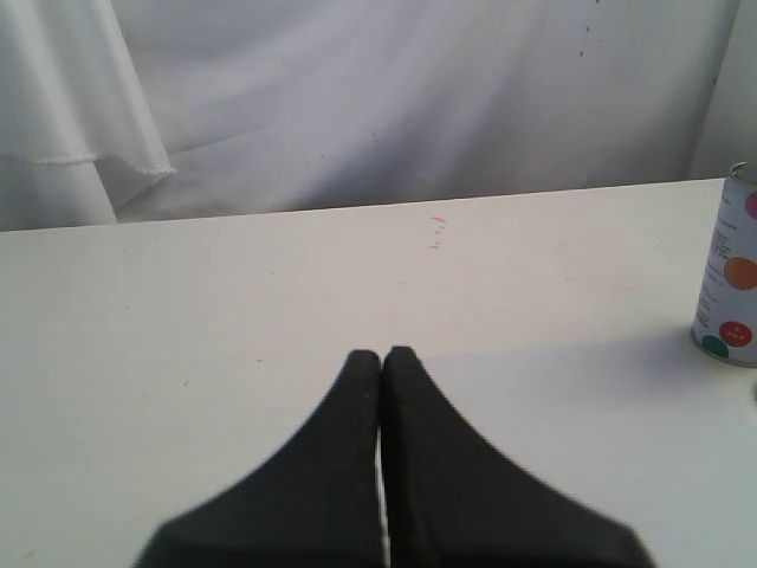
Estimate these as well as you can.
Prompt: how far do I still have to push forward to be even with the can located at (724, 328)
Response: Approx. 0.269 metres.

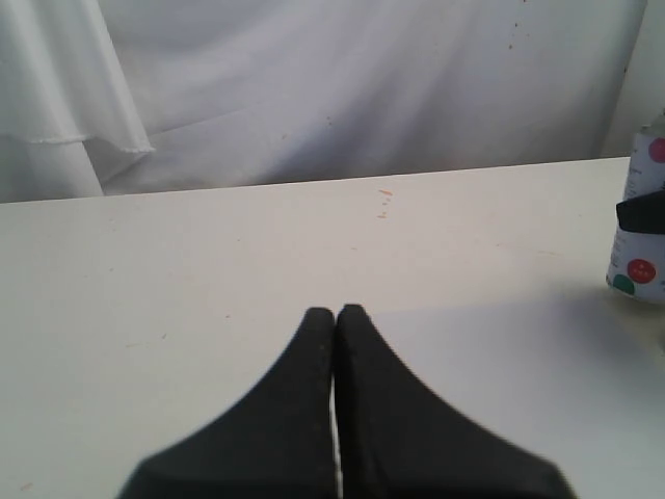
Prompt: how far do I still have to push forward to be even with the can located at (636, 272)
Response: Approx. 0.242 metres.

